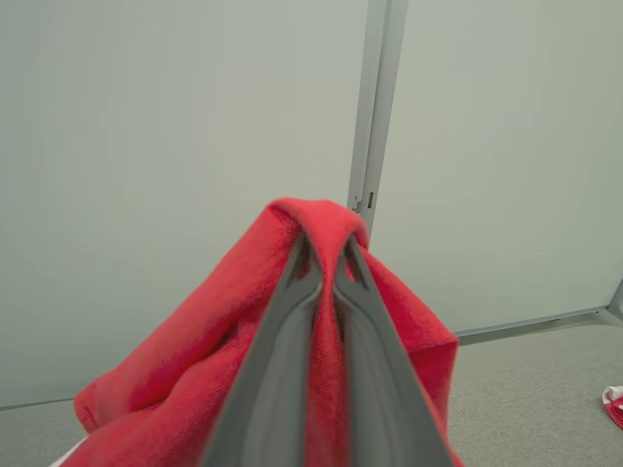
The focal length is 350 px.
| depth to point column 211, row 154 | 53.7 cm |
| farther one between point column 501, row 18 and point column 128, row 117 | point column 501, row 18 |
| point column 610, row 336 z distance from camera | 53.7 cm |
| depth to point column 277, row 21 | 47.6 cm |
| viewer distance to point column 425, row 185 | 68.2 cm |
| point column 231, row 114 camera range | 51.8 cm |
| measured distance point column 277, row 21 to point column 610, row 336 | 71.1 cm |
